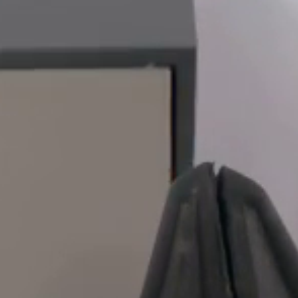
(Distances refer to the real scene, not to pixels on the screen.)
- What is the distance between point [136, 57] and point [49, 138], measured point to point?
- about 5.5cm
- Range to point [136, 57]?
- about 27.4cm
- How far back from the lens is point [49, 138]?
- about 29.5cm
- Point [213, 85]: more than 100cm from the lens or not? Write 1 for yes and 0 for no.
- 0
- Distance of point [258, 147] from the lens?
- about 59.6cm
- Is point [278, 181] more remote from the camera than point [25, 64]? Write 1 for yes and 0 for no.
- 1
- depth from camera for point [73, 173]
- about 30.6cm
